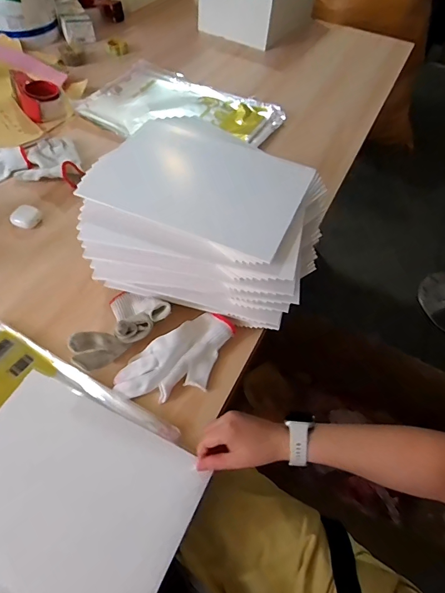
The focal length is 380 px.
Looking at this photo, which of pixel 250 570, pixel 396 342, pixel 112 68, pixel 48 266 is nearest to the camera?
pixel 250 570

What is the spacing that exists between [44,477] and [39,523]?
1.92 inches

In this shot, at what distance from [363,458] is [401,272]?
1.496 meters

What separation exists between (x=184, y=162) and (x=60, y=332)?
34.0 centimetres

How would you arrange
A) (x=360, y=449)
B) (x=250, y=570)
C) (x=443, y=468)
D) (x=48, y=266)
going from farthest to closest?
(x=48, y=266), (x=250, y=570), (x=360, y=449), (x=443, y=468)

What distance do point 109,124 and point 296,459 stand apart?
804 mm

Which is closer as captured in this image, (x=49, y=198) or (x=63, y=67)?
(x=49, y=198)

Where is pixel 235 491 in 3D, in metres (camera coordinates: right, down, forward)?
(0.018, 0.281, 0.549)

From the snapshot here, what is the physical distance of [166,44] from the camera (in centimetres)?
126.2

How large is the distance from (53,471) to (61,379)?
121 millimetres

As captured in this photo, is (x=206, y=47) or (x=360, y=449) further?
(x=206, y=47)

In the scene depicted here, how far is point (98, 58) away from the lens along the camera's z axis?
3.640 ft

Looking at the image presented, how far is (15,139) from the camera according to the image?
857 millimetres

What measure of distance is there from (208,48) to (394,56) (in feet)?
1.900

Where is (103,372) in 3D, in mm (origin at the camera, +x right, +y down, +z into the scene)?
(-174, 112, 556)

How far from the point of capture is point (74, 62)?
107.9cm

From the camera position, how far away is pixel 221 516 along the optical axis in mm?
538

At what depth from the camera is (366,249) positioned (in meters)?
1.792

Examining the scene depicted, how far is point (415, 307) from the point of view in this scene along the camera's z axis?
158.8cm

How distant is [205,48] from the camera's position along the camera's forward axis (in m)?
1.232

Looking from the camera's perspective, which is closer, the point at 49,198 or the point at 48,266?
the point at 48,266

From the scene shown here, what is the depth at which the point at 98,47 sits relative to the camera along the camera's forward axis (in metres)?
1.099

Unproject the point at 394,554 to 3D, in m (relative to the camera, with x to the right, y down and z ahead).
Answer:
(0.334, 0.500, 0.739)
